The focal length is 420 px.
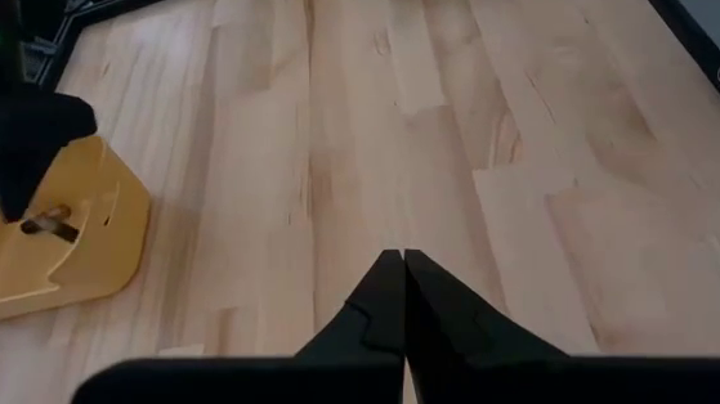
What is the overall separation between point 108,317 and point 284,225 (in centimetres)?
17.4

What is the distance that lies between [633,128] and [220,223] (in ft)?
1.166

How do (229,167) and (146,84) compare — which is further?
(146,84)

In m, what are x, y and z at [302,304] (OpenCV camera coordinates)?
(-0.045, 0.079, 0.323)

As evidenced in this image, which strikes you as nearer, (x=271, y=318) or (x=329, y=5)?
(x=271, y=318)

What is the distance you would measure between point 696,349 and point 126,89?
24.72 inches

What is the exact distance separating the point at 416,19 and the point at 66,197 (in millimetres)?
419

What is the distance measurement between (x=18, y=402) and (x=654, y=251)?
0.504 meters

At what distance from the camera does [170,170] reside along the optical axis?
0.439 m

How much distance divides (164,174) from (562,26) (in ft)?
1.396

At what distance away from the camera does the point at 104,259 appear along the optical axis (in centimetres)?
34.2

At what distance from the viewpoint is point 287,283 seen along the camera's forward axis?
0.335 metres

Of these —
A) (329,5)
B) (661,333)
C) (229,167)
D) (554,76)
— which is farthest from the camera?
(329,5)

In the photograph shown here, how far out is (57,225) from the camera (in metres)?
0.433

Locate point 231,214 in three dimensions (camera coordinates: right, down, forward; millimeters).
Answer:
(-119, 11, 387)

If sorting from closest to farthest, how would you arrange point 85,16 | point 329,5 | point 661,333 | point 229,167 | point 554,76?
point 661,333, point 554,76, point 229,167, point 329,5, point 85,16

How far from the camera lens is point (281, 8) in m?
0.536

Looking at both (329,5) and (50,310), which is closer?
(50,310)

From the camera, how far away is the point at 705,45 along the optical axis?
1.108 feet

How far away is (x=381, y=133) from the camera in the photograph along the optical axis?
387 millimetres

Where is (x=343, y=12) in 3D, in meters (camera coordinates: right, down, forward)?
(-0.020, -0.228, 0.496)

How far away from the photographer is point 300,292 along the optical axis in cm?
32.8

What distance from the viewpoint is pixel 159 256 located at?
38.5 centimetres
